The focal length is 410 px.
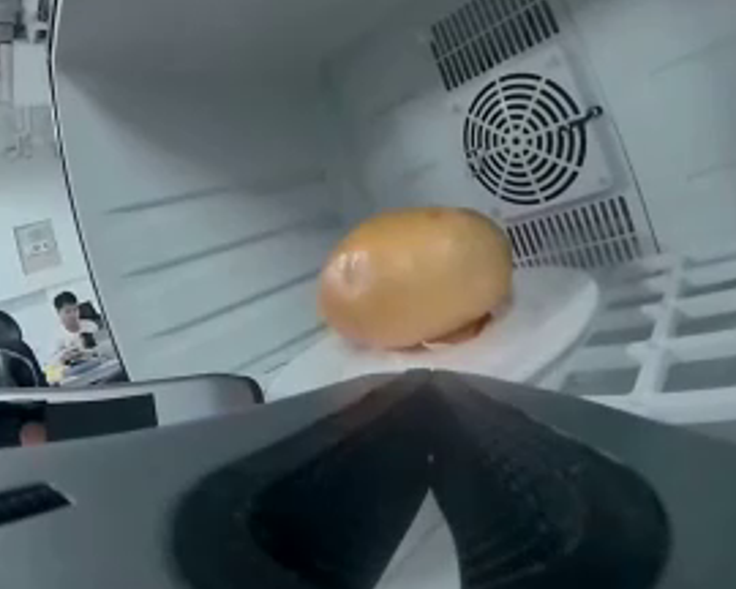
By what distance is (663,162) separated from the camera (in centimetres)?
17.2

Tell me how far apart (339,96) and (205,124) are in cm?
11.3

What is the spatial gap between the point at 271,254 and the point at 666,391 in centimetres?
26.4

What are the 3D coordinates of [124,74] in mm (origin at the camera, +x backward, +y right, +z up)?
(-239, -173, 137)

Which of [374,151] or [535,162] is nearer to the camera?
[535,162]

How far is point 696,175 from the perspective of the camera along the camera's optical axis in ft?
0.535

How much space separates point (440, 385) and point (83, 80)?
283mm

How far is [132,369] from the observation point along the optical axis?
0.248 meters

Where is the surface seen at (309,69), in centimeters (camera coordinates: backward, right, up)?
(-31.7, -5.6, 18.8)

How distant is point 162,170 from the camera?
0.851ft

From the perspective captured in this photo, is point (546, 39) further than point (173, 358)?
No

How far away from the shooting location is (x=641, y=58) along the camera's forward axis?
0.155 meters

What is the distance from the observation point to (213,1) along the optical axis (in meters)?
0.197

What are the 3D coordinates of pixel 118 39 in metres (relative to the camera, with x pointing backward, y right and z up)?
(-0.204, -0.160, 0.142)

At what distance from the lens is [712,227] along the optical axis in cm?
16.8

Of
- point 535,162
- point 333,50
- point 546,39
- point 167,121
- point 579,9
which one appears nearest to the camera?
point 579,9

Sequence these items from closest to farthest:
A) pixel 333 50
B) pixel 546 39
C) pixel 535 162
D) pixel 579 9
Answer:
pixel 579 9
pixel 546 39
pixel 535 162
pixel 333 50

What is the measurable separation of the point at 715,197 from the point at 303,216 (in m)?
0.281

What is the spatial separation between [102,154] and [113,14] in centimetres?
8.7

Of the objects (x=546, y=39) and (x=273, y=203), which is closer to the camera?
(x=546, y=39)

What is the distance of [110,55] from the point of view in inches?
8.57

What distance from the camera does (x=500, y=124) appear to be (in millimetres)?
226

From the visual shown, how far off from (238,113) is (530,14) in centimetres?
22.3
